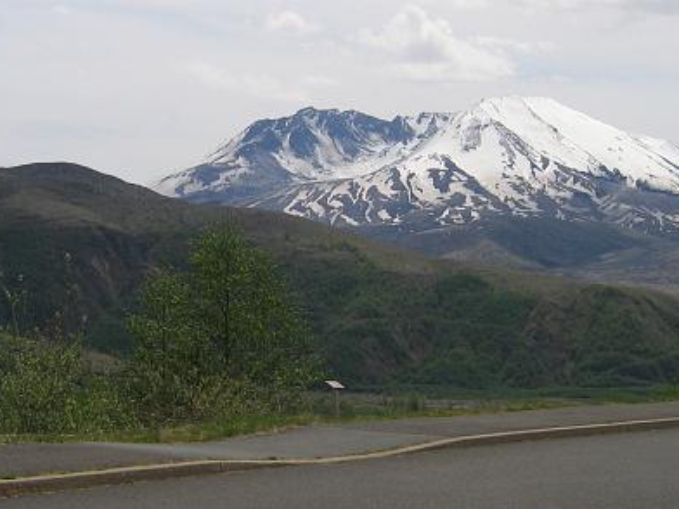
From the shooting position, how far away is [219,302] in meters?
45.0

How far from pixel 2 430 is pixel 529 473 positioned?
9222 millimetres

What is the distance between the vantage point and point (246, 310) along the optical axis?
44.9m

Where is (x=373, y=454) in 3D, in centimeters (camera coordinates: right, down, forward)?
(45, 270, 1713)

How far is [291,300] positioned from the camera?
1924 inches

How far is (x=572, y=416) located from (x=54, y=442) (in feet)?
36.9

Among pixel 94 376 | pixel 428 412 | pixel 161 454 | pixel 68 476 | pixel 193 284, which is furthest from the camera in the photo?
pixel 193 284

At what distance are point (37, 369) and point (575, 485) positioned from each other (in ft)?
67.0

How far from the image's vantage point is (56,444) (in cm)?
1594

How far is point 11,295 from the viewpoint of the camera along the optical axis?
26190 millimetres

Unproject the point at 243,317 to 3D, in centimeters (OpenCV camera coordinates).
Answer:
(-342, 225, 4467)

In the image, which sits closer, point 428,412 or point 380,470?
point 380,470

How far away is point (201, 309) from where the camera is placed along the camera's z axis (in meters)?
44.9

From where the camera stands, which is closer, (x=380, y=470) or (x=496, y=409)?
(x=380, y=470)

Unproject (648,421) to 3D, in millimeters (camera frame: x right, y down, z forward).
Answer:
(5725, 3100, 23736)

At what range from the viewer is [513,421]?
2266 cm

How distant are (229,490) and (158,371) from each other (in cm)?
2654

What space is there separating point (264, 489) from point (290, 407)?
1497 cm

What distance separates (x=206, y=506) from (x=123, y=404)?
72.8 feet

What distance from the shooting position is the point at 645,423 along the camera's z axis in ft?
77.2

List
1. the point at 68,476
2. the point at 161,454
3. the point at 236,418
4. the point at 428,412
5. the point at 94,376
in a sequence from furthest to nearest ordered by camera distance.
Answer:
the point at 94,376 > the point at 428,412 > the point at 236,418 > the point at 161,454 > the point at 68,476

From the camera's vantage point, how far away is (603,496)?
13452mm

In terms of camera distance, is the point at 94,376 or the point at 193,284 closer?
the point at 94,376
